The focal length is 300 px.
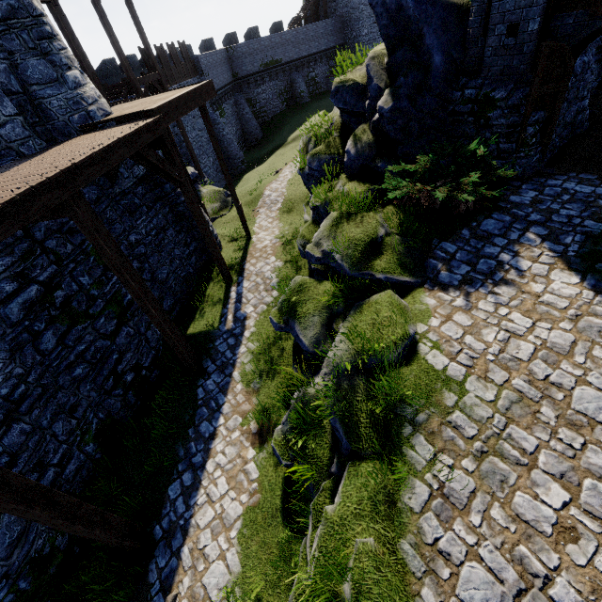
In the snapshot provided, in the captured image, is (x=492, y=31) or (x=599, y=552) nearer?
(x=599, y=552)

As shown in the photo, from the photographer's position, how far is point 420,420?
4.48 metres

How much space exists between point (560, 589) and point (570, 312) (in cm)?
375

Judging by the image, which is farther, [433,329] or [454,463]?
[433,329]

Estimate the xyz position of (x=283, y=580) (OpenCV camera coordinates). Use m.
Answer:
(-0.30, 4.75, 5.11)

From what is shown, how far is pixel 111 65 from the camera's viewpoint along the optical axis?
20344 mm

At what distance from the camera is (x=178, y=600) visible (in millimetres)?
5164

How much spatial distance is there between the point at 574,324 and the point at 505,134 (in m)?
5.04

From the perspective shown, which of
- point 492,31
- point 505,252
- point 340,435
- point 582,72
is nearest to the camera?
point 340,435

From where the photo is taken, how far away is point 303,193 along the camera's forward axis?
15.7 meters

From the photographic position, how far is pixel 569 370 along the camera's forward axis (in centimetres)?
444

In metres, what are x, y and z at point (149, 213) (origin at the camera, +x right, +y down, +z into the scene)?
(-5.26, -3.01, 10.43)

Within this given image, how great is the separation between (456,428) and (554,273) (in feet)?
11.7

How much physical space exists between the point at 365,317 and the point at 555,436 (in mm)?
3272

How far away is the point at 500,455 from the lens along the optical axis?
13.3ft

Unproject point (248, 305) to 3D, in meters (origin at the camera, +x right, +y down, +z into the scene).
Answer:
(-1.83, 0.15, 10.53)

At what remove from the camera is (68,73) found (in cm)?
832

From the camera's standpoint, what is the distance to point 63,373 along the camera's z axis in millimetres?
6836

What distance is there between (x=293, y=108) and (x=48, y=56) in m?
32.5

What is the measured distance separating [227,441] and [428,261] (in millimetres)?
6195

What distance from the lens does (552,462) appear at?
3.88 metres

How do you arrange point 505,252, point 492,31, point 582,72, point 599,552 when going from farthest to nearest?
point 582,72
point 492,31
point 505,252
point 599,552

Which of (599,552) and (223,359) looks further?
(223,359)
